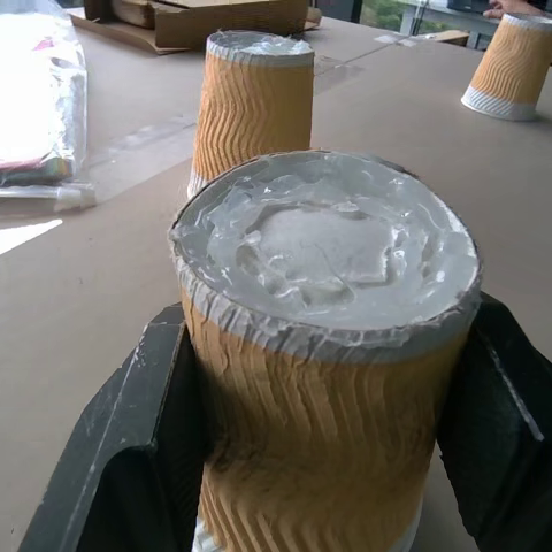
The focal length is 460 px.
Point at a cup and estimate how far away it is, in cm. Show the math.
Location: (507, 81)
Edges: (484, 56), (546, 75)
Span in the image = √((546 - 484)² + (75 - 56)²) = 65 px
True span ≈ 5.9 cm
Distance = focal length · true span / span in the image = 460 · 5.9 / 65 = 41.8 cm
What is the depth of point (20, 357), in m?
0.170
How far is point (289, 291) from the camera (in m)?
0.068
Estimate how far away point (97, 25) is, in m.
0.548
